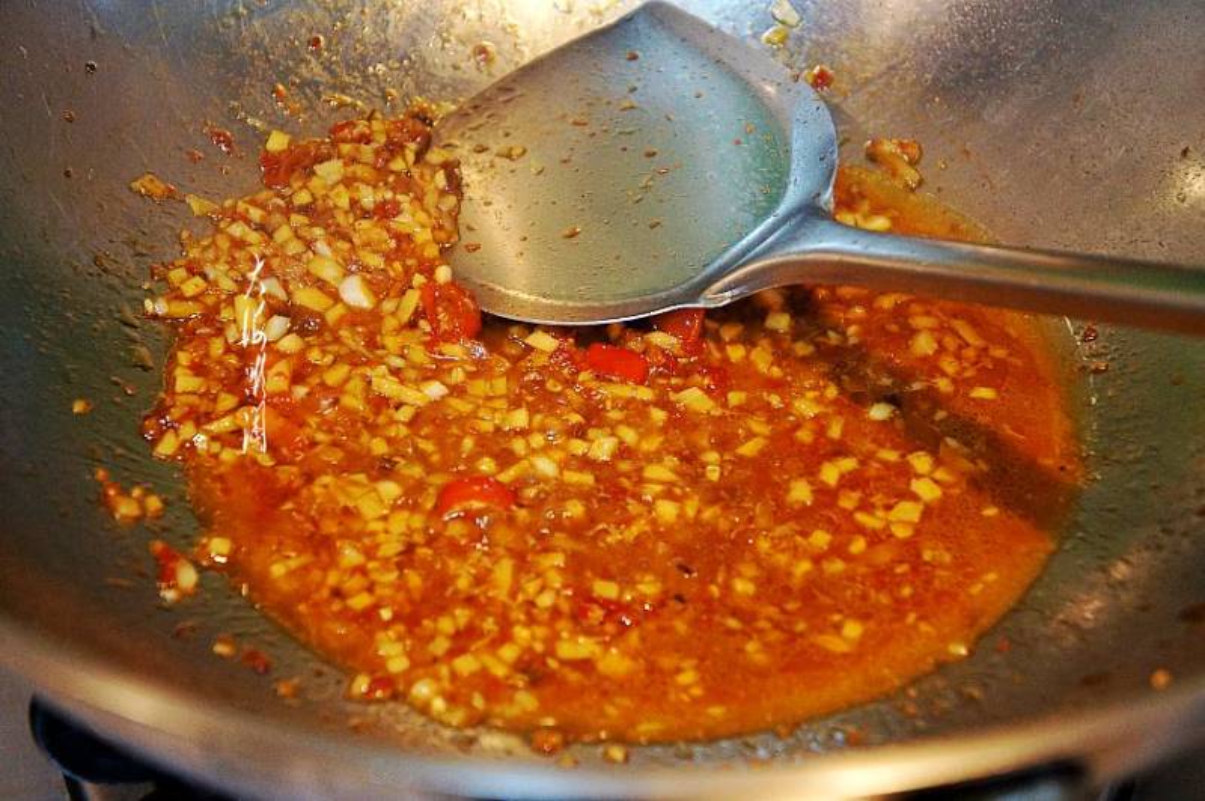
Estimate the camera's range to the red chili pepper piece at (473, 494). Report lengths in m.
Around 0.468 m
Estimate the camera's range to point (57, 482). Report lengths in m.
Around 0.454 m
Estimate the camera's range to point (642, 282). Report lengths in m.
Around 0.505 m
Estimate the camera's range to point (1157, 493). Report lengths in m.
Around 0.473 m
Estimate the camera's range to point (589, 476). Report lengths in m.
Around 0.477 m
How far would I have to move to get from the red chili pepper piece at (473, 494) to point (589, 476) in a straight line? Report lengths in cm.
Around 3.2 cm
